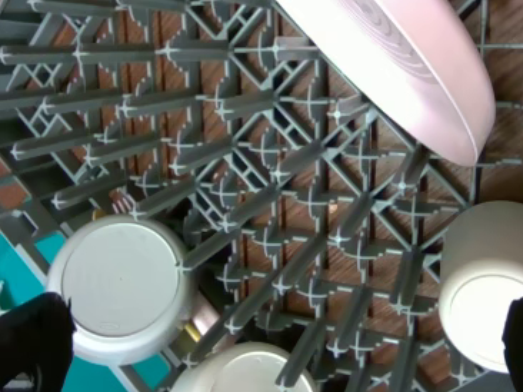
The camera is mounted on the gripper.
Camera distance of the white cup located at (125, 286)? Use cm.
34 cm
